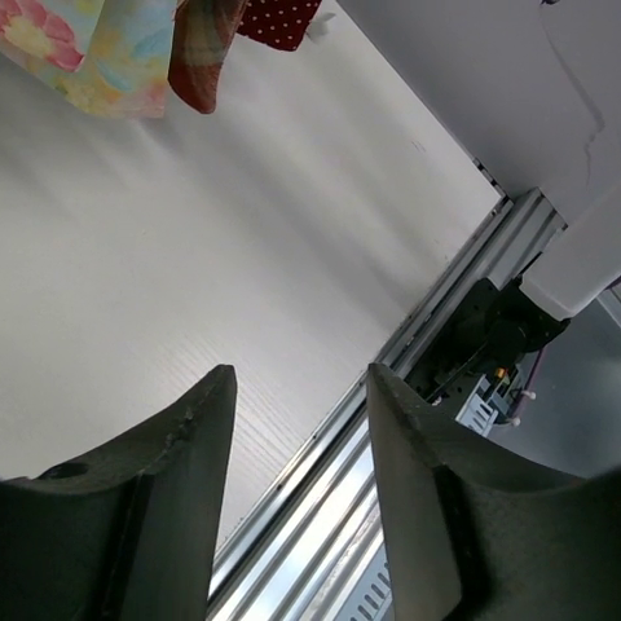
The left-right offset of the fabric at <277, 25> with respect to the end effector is 2.2cm to the left.
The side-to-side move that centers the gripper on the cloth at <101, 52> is 11.5cm to the left.
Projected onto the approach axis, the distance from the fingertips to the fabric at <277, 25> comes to 41.0cm.
